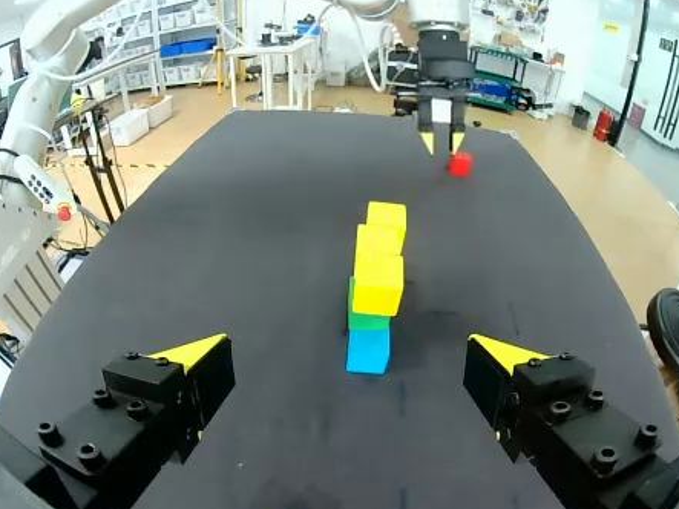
If the red cube located at 462,161 and the small solid green cube located at 356,321 were accidentally swapped, on which side of the small solid green cube located at 356,321 would the red cube located at 462,161 then be, left or right?
A) right
B) left
B
Would lifting the red cube located at 462,161 straight up in the picture leave it on the left side of the image?
A) no
B) yes
A
If the picture were flipped upside down, would the yellow cube located at 379,275 be above the red cube located at 462,161?
A) yes
B) no
A
If this scene were split into depth-ordered layers for compositing, would the layer for the small solid green cube located at 356,321 sit below the layer for the red cube located at 462,161?
A) yes
B) no
B
